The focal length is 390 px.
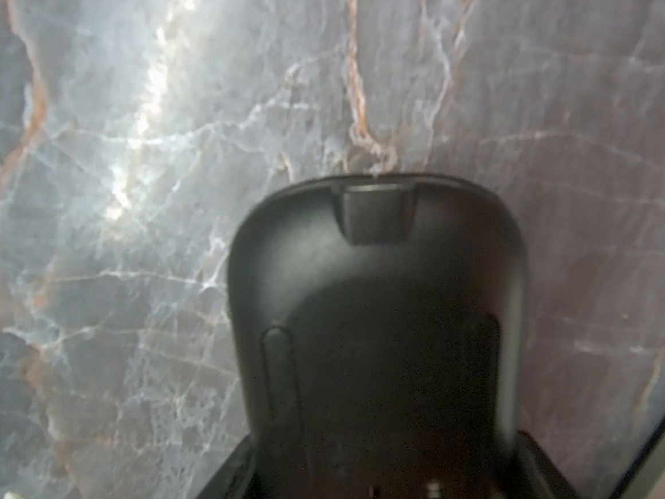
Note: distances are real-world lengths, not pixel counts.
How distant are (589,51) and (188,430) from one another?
0.402 ft

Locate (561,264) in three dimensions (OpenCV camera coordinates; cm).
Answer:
(5.5, 0.3, 8.6)

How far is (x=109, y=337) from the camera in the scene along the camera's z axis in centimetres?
9.5

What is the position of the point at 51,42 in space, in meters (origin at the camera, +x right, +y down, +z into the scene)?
(-0.051, -0.036, 0.078)

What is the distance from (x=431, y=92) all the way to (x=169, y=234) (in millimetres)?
62

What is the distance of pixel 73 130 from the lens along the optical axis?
8.2cm

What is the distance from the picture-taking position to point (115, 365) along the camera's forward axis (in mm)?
97

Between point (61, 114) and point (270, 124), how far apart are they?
4.0 centimetres

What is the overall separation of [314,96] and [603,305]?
0.274 ft

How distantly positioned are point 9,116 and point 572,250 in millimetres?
121

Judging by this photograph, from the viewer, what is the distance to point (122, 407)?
0.100m

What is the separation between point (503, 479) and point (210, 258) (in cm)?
7.5

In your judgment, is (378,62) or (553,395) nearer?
(378,62)

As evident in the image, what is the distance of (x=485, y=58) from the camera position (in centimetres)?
7.4

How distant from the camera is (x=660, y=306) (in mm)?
88

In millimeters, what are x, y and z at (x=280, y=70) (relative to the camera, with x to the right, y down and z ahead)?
(-10, -33, 77)

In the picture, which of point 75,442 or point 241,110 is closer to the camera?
point 241,110

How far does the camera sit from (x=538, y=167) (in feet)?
0.263

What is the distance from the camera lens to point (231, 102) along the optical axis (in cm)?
7.9

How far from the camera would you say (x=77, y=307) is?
9.3 cm
